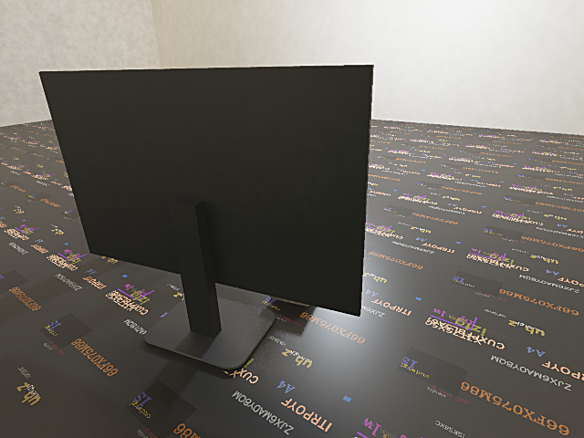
- How far does the monitor at (x=227, y=185) lie from the point of view of this shot? Answer in centimetres.
- 58.7 cm
- Distance of point (x=218, y=245) from the lens? Answer in centimetres.
- 64.4 cm
- How distant is the monitor at (x=227, y=185) from point (x=220, y=78)? Answer in centimetres.
- 15.9 cm
- How distant is point (x=218, y=245) from point (x=172, y=296)? Answer in centimetres.
- 28.3 cm
- Tell me how far it is between point (x=277, y=105) and point (x=117, y=265). Answer in centimetres.
- 71.1 cm
